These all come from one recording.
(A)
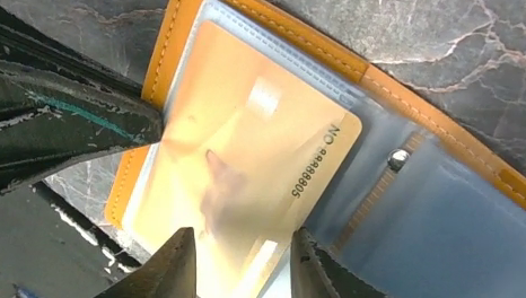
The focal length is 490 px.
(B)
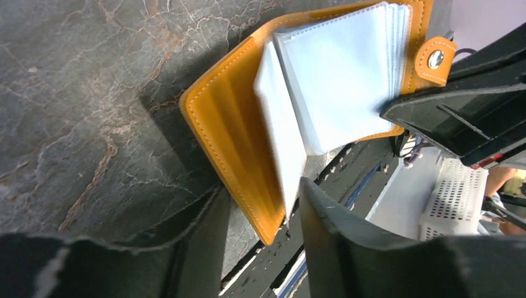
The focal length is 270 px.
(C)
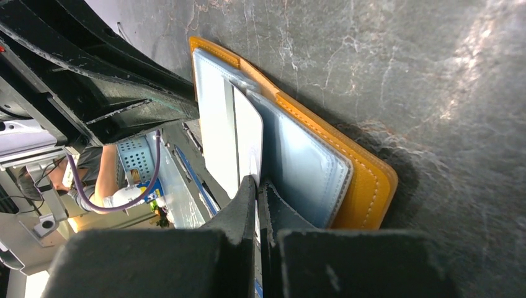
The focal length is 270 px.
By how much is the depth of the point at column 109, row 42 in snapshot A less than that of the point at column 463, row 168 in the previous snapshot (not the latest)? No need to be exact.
56 cm
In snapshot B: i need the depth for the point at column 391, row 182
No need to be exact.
approximately 40 cm
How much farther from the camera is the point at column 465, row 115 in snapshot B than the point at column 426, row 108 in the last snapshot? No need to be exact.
11 cm
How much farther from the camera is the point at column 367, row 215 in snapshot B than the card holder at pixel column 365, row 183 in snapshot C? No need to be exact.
27 cm
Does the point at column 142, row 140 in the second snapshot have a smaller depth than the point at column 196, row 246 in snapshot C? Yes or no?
no
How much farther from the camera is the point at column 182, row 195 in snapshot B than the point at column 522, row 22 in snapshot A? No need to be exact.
2 cm
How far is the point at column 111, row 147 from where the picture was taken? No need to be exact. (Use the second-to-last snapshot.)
approximately 10 cm
